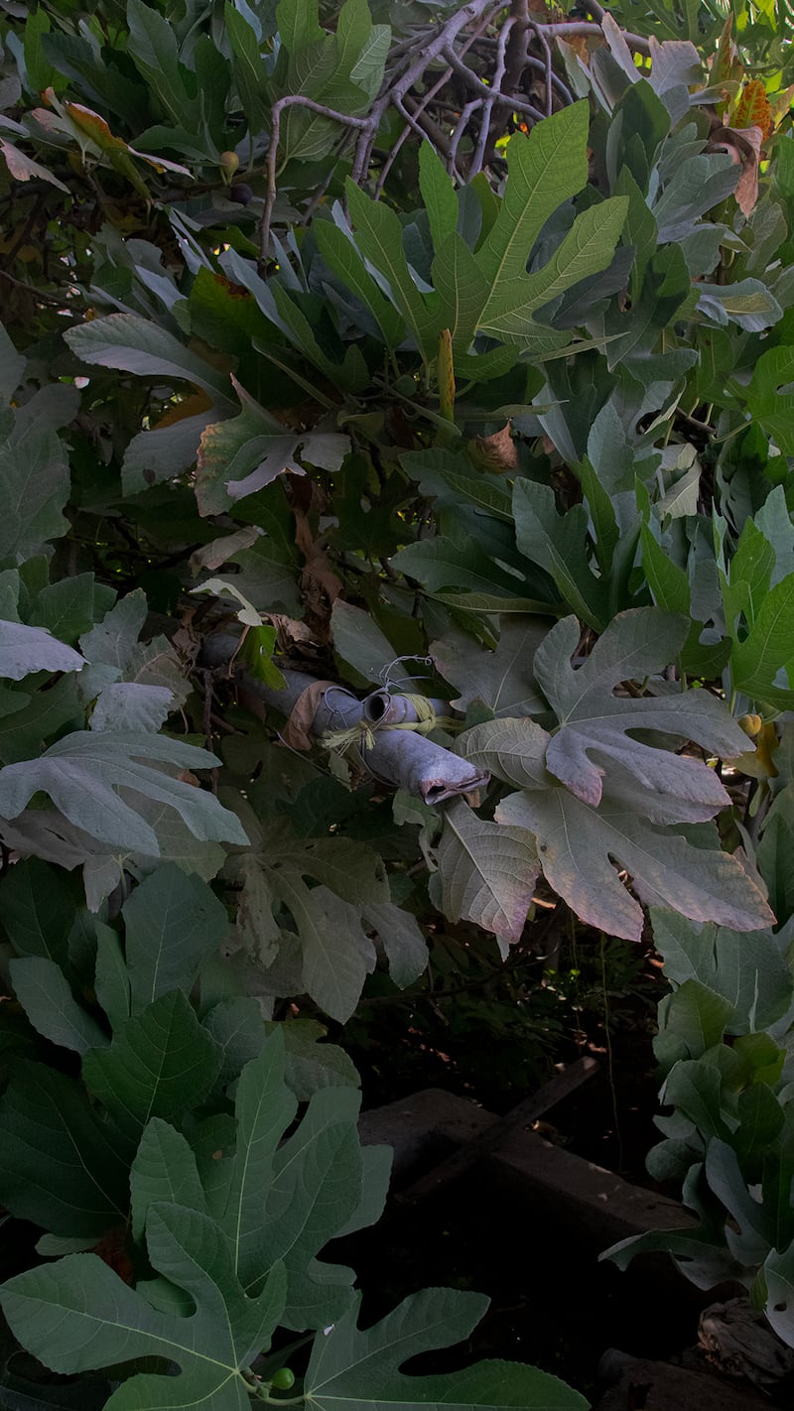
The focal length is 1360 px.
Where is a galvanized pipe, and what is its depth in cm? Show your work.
Position in the image: (374, 711)
Edge pixels: (204, 646), (478, 788)
Size in pixels = √((478 − 204)² + (788 − 646)²) = 309 px
True size ≈ 22.1 cm
Distance = focal length × true size ÷ size in pixels = 1360 × 22.1 ÷ 309 = 97.3 cm
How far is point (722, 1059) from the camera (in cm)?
118.9
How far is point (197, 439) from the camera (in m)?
1.123
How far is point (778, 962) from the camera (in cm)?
122.9
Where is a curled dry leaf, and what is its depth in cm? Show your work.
Position in the image: (744, 156)
Edge pixels: (733, 127), (749, 213)
Size in pixels = √((749 − 733)² + (213 − 127)²) = 87 px
True size ≈ 9.3 cm
Distance = focal length × true size ÷ size in pixels = 1360 × 9.3 ÷ 87 = 145.4 cm
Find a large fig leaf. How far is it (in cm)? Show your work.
Position in the image: (635, 851)
Edge pixels: (496, 809), (770, 913)
Size in pixels = √((770 − 496)² + (913 − 809)²) = 293 px
True size ≈ 21.6 cm
Distance = focal length × true size ÷ size in pixels = 1360 × 21.6 ÷ 293 = 100.3 cm
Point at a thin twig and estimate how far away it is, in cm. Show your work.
Position in the image: (274, 153)
Edge pixels: (260, 261), (317, 103)
Size in pixels = √((317 − 260)² + (261 − 103)²) = 168 px
True size ≈ 15.2 cm
Distance = focal length × true size ÷ size in pixels = 1360 × 15.2 ÷ 168 = 123.0 cm
